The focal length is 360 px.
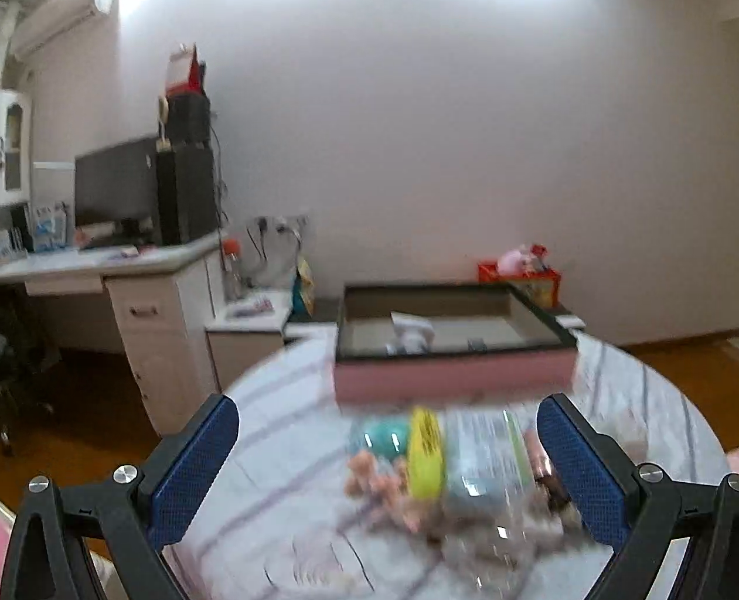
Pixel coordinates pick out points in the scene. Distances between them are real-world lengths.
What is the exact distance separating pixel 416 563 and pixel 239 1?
1.917m

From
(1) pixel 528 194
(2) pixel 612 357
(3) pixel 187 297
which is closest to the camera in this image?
(2) pixel 612 357

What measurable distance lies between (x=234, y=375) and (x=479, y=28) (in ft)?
5.897

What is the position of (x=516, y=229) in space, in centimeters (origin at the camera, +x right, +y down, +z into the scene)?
(65.8, -31.7, 151.4)

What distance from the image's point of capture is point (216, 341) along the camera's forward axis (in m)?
1.250

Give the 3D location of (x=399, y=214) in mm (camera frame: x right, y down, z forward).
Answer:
(124, -358, 1490)

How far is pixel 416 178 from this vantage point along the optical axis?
4.731ft

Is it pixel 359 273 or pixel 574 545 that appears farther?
pixel 359 273

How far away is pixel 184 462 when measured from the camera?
2.88 inches

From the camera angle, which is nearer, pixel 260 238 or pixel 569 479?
pixel 569 479

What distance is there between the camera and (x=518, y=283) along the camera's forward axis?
4.523 ft

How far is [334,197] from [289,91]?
1.675ft

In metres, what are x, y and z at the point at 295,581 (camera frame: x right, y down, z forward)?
(-0.049, 0.178, 0.174)

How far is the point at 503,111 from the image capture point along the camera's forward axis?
1.343m

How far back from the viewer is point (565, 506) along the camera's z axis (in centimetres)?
19.3

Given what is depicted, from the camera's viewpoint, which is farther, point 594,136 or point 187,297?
point 594,136

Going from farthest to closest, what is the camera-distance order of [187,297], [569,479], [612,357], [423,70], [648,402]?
[423,70] → [187,297] → [612,357] → [648,402] → [569,479]

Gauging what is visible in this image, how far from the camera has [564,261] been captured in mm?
1563

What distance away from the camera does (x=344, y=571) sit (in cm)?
18.4

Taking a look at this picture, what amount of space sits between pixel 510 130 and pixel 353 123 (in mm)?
680

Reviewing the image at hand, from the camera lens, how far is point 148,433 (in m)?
1.247

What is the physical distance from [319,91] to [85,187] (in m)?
1.188

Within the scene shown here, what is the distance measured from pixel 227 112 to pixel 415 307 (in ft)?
4.304
